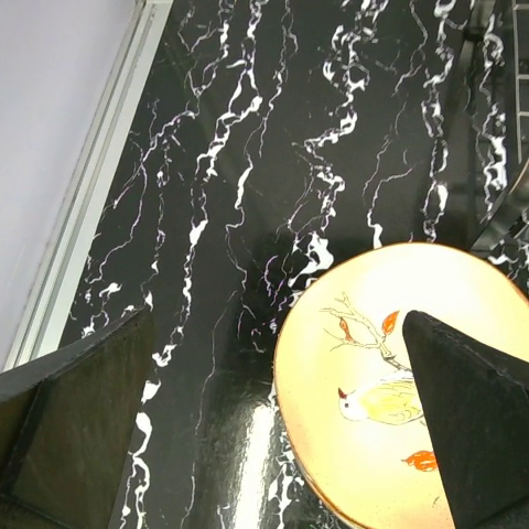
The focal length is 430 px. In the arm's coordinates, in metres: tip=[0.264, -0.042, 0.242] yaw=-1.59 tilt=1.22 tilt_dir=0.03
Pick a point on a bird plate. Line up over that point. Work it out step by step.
Bird plate: pixel (344, 377)
Spot straight below the gripper: (316, 379)
Error right in the picture ≈ 0.020 m
Error up in the picture ≈ 0.002 m
Picture right, in the arm's axes = (cos(yaw), sin(yaw)) = (cos(-1.59), sin(-1.59)) = (-0.019, -1.000)
Picture up, in the arm's axes = (-sin(yaw), cos(yaw)) = (1.000, -0.019)
Move = error right · picture right + error up · picture up = 0.020 · (-0.019, -1.000) + 0.002 · (1.000, -0.019) = (0.002, -0.020) m
Target = tip + move = (0.264, -0.042) + (0.002, -0.020) = (0.266, -0.062) m
Distance to move = √(0.002² + (-0.020)²) = 0.02010 m
Lined up before the move (within 0.02 m)? 0.02010 ≥ 0.02, so no
